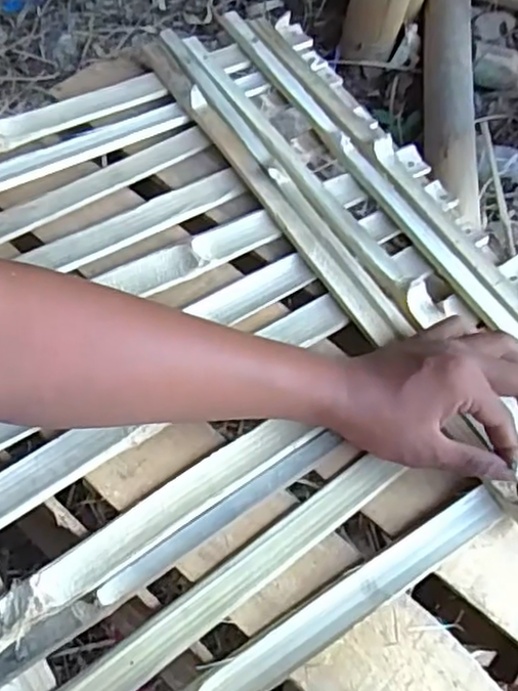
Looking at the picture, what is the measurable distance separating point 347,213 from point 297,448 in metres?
0.217

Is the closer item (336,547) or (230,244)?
(336,547)

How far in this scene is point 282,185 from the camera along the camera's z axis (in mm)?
580

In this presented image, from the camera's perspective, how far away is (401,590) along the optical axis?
45.0 cm

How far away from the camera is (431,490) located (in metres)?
0.501

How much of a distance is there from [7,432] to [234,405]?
158mm

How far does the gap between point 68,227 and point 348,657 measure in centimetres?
37.4

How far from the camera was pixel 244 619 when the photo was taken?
431 millimetres

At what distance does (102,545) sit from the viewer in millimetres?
431

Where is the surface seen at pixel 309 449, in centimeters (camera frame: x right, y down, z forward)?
(3.4, 7.4, 48.8)

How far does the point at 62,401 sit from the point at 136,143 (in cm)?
30.7

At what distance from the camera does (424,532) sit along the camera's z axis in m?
0.469

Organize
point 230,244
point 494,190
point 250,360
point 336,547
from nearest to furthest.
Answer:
point 250,360 < point 336,547 < point 230,244 < point 494,190

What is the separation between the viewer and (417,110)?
1109mm

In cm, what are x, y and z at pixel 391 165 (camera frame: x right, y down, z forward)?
(11.3, -15.7, 61.3)

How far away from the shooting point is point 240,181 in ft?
1.950

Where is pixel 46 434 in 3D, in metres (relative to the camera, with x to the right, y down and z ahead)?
(-0.147, 0.062, 0.458)

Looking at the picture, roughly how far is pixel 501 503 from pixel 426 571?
0.073 m

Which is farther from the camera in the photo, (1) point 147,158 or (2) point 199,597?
(1) point 147,158

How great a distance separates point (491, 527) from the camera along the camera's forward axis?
1.592ft

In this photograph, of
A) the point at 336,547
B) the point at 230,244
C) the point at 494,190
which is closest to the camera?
the point at 336,547

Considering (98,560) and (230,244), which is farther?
(230,244)

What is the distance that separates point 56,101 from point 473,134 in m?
0.681
